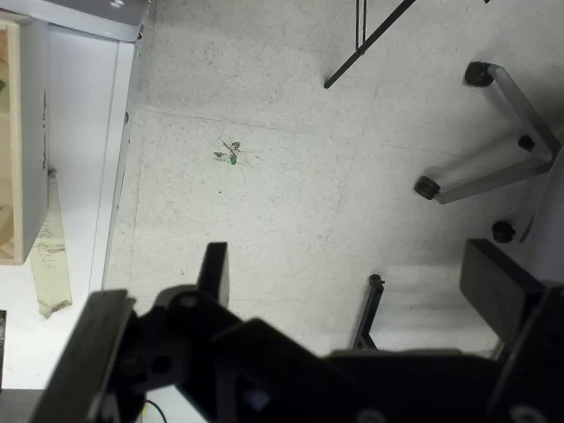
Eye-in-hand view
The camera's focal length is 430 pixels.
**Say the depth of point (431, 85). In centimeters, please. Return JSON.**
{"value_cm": 117.4}

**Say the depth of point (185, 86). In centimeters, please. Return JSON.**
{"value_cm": 103.2}

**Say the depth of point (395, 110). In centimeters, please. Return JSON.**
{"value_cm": 118.5}

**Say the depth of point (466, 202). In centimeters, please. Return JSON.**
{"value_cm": 140.2}

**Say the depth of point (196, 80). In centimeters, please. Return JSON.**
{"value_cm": 103.4}

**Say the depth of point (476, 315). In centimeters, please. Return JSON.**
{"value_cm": 169.2}

